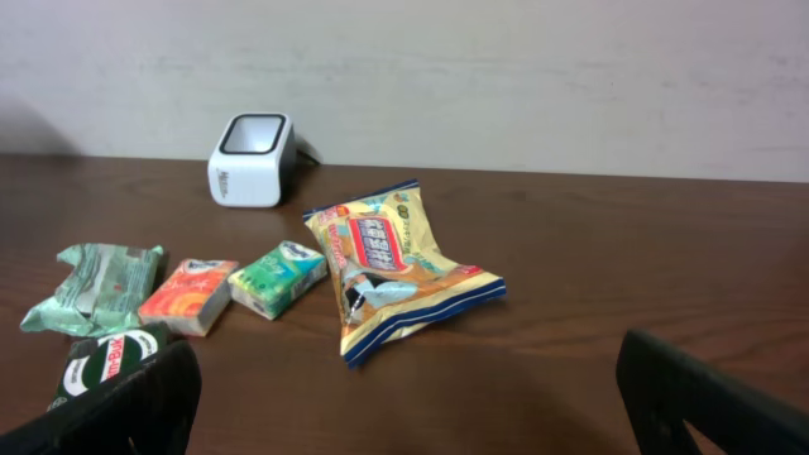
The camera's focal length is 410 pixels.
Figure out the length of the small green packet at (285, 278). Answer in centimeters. Approximately 7.4 cm
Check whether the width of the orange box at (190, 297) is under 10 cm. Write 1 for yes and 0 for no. 1
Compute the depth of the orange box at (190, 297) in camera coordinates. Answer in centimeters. Approximately 32.1 cm
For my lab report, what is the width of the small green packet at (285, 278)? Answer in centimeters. Approximately 4.5 cm
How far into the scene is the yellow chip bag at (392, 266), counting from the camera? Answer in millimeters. Approximately 347 mm
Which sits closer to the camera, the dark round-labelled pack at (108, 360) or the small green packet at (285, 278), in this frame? The dark round-labelled pack
